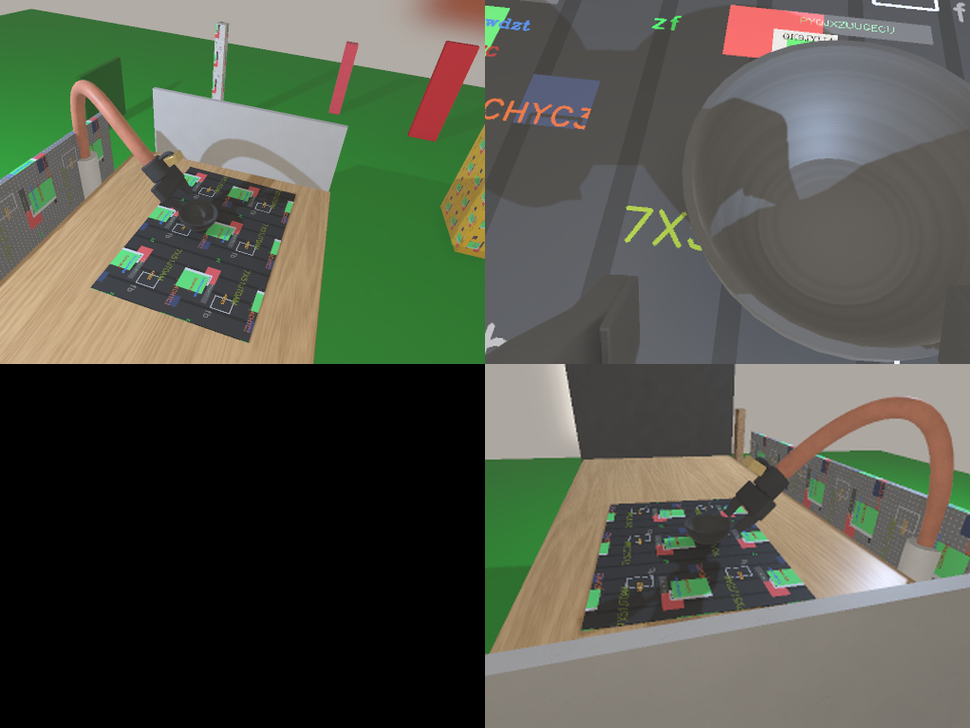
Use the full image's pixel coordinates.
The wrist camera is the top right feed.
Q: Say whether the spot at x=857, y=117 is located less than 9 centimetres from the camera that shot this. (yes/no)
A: no
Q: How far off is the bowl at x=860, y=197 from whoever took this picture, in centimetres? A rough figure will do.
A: 21 centimetres
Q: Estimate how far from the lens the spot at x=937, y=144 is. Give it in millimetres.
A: 195 millimetres
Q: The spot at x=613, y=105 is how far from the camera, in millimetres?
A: 233 millimetres
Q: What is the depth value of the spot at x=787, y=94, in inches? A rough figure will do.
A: 8 inches
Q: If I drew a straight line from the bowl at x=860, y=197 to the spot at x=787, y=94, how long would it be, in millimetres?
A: 53 millimetres
